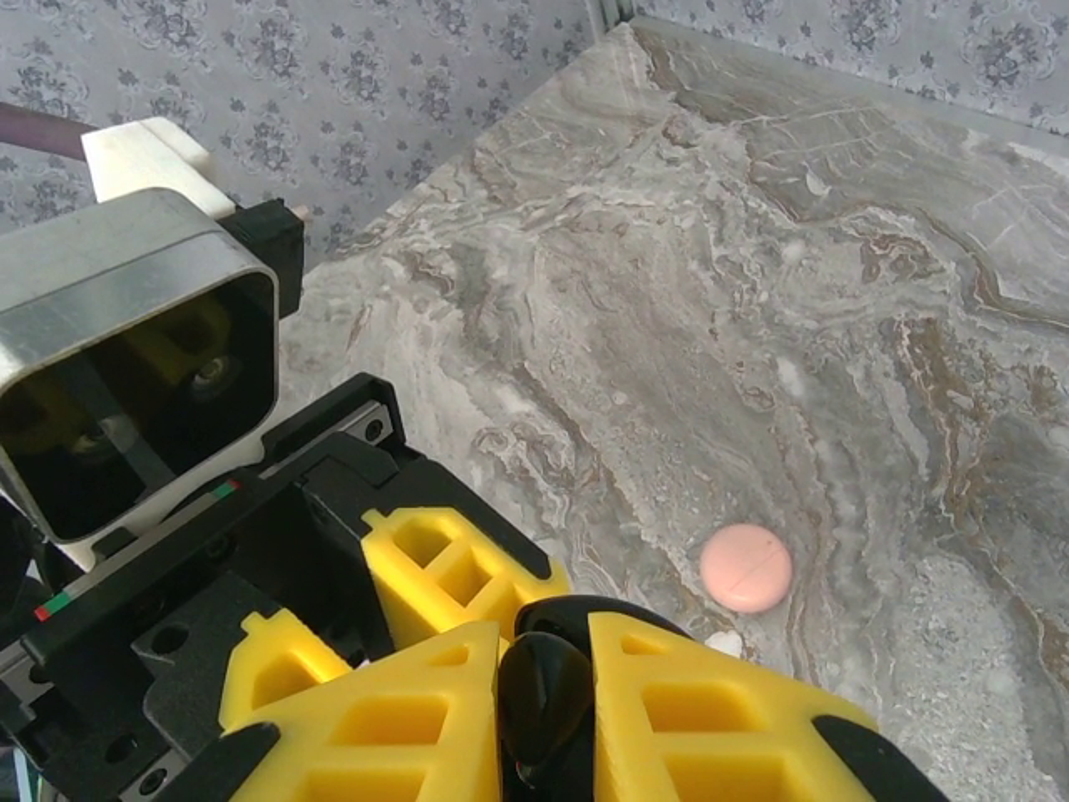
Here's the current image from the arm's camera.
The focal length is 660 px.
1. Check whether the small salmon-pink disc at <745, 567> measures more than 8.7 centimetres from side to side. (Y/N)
N
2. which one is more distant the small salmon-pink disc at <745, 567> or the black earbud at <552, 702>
the small salmon-pink disc
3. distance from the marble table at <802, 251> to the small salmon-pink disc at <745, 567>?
25.1 centimetres
